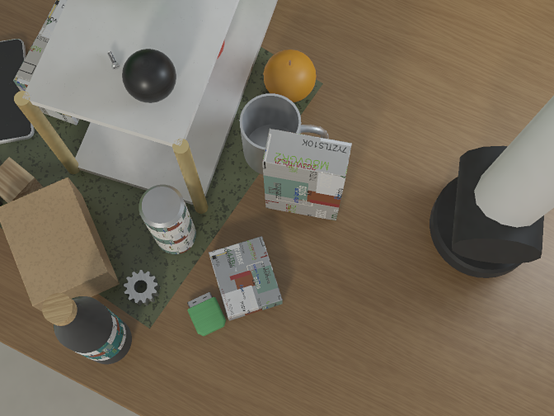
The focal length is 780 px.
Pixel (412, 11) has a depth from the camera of one thousand one hundred twenty-nine millimetres.
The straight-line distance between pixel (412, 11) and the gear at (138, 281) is five hundred fifty millimetres.
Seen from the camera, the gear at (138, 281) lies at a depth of nine hundred ninety-six millimetres.
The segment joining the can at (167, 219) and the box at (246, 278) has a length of one hundred forty-four millimetres.
